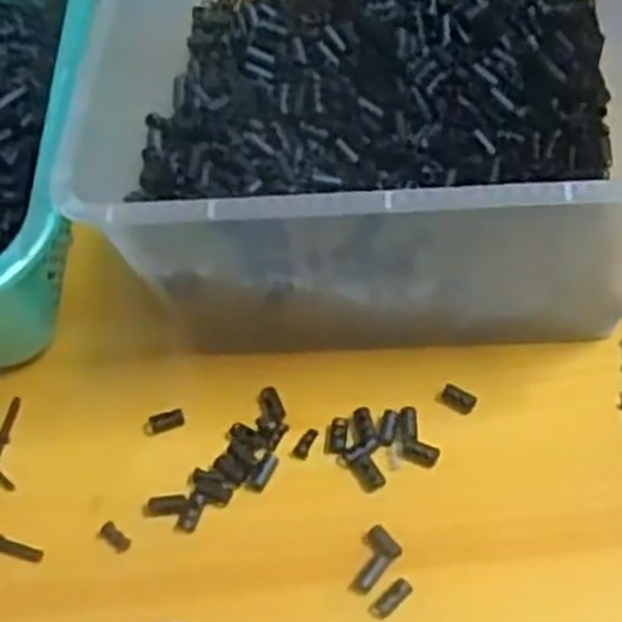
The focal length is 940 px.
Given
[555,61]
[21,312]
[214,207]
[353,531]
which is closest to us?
[214,207]

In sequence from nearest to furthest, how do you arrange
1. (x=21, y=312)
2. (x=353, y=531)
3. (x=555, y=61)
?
(x=353, y=531) < (x=21, y=312) < (x=555, y=61)

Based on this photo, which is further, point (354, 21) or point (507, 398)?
point (354, 21)

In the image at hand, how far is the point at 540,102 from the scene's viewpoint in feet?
1.901

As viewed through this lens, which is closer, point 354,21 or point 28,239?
point 28,239

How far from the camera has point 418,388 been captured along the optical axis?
1.658ft

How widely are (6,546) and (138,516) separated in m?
0.066

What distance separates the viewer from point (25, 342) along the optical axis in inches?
21.03

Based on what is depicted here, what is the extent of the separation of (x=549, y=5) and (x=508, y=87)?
0.208ft

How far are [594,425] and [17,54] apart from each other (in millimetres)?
461

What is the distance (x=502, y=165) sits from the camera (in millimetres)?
571

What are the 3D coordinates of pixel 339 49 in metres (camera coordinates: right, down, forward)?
(0.018, -0.158, 0.590)

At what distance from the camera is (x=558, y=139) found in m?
0.571

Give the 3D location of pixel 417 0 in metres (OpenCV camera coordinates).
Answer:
(0.067, -0.193, 0.602)

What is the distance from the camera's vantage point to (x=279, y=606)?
44.5 centimetres

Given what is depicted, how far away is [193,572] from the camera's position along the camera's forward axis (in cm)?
46.3

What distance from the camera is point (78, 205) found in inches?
16.96

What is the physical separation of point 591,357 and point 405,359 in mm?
103

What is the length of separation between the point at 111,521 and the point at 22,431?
8.3cm

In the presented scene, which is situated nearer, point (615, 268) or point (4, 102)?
point (615, 268)

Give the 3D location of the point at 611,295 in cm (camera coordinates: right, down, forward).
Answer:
(15.9, -0.8, 48.9)

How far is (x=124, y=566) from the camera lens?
1.544 feet

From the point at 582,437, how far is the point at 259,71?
292 mm
